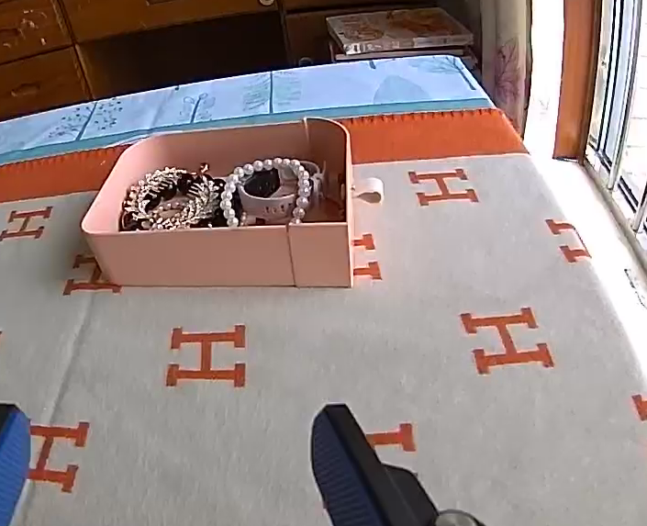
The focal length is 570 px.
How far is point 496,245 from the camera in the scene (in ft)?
1.210

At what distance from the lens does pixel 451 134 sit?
47.7cm

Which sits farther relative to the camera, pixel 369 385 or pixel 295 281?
pixel 295 281

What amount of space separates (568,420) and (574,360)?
40 mm

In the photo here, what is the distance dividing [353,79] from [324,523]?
0.460 meters

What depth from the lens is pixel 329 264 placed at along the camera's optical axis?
34.0 centimetres

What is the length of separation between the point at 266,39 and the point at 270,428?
4.276 feet

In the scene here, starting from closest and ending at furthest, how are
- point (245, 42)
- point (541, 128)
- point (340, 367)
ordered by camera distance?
1. point (340, 367)
2. point (541, 128)
3. point (245, 42)

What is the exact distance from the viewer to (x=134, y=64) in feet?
4.571

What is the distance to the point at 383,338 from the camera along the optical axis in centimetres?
31.9

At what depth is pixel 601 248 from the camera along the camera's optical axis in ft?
2.877

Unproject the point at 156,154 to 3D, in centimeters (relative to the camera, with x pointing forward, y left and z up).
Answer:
(43.1, 13.2, 8.8)

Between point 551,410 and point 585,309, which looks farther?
point 585,309

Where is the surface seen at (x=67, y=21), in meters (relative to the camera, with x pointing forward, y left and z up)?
(1.115, 0.563, 0.570)

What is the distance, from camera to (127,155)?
1.350 ft

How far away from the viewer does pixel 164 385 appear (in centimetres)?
30.1

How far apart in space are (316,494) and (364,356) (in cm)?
8.6

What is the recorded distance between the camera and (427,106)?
1.704ft

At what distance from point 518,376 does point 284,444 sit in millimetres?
131

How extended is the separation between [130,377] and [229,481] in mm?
93

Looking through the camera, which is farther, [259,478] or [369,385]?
[369,385]

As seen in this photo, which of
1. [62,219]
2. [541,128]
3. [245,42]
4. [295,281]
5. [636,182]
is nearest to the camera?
[295,281]

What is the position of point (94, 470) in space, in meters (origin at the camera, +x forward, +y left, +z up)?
(0.260, 0.115, -0.110)
